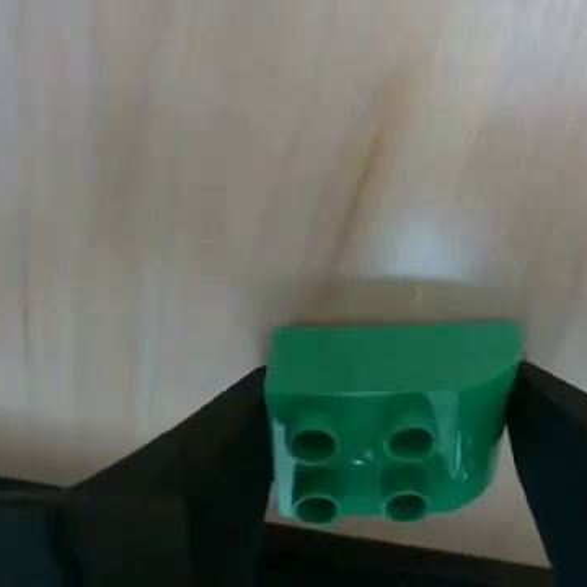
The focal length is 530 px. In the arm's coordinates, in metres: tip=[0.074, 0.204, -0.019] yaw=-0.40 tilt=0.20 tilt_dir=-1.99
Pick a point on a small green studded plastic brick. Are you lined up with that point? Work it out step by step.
Small green studded plastic brick: pixel (387, 393)
Going straight down, the gripper lands at: (382, 387)
Error right in the picture ≈ -0.002 m
Error up in the picture ≈ 0.022 m
Picture right, in the arm's axes = (cos(yaw), sin(yaw)) = (cos(-0.40), sin(-0.40)) = (0.921, -0.389)
Picture up, in the arm's axes = (-sin(yaw), cos(yaw)) = (0.389, 0.921)
Move = error right × picture right + error up × picture up = -0.002 × (0.921, -0.389) + 0.022 × (0.389, 0.921) = (0.007, 0.021) m
Goal = tip + move = (0.074, 0.204) + (0.007, 0.021) = (0.081, 0.225) m
Distance to move = √(0.007² + 0.021²) = 0.022 m
Lined up (within 0.02 m)? 0.022 ≥ 0.02, so no
